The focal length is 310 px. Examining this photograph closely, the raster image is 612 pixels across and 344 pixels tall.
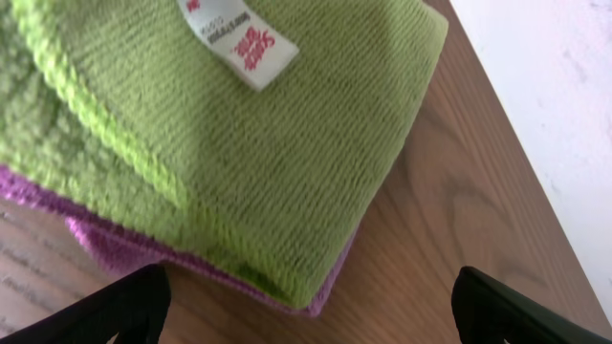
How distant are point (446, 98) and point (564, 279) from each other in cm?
29.0

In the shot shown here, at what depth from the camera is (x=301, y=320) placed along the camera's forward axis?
0.18 meters

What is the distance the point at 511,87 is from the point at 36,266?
0.34 metres

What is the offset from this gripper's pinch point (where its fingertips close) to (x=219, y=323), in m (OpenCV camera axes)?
(-0.043, 0.041, 0.057)

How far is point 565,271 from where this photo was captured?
0.36 metres

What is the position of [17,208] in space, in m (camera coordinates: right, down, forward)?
(-0.106, 0.013, 0.112)

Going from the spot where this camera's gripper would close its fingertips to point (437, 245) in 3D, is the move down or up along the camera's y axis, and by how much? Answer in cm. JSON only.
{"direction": "down", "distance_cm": 2.1}

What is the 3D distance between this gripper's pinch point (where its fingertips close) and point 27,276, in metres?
0.11

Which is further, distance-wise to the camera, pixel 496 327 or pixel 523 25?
pixel 523 25

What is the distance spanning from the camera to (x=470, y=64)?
24.8 cm

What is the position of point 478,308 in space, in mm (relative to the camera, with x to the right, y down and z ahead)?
(45, 36, 81)

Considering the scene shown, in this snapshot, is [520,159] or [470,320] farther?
[520,159]

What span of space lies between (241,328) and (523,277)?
0.29 m

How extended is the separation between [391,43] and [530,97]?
22.8cm

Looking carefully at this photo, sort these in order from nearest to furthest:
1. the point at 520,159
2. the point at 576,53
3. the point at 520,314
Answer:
the point at 520,314
the point at 576,53
the point at 520,159

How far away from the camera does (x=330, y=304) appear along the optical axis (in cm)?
18.5

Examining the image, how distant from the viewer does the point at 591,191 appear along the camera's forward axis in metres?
0.31

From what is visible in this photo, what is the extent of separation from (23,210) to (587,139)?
39.2 cm

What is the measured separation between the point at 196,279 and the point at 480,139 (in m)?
0.24

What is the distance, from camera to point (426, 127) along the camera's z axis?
0.732 feet

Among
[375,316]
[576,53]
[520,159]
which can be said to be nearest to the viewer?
[375,316]

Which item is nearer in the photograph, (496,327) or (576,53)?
(496,327)

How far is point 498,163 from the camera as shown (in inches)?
10.78

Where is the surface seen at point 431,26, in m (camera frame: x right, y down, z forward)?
(0.051, -0.061, 0.128)

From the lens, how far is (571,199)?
0.33 meters

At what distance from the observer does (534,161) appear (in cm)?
31.7

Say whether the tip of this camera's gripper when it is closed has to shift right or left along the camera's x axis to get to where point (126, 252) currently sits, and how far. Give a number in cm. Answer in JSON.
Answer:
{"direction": "left", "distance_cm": 6.6}
